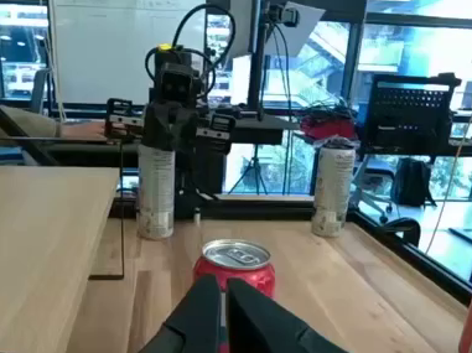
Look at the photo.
Current distance from fingertips to the red can at [233, 258]? Reply in plain English. Answer: From the end effector fingertips to the red can at [233, 258] it is 19.4 cm.
